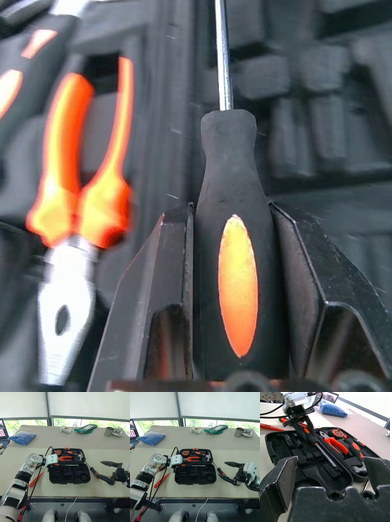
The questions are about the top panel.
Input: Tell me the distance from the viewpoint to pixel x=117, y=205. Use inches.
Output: 4.4 inches
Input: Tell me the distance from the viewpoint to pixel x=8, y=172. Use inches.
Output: 5.5 inches
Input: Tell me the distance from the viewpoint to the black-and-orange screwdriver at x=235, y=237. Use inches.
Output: 3.0 inches
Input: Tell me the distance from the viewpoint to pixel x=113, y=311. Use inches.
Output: 2.4 inches
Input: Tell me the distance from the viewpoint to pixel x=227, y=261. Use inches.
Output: 2.9 inches
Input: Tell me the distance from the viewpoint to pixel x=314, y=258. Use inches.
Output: 2.6 inches
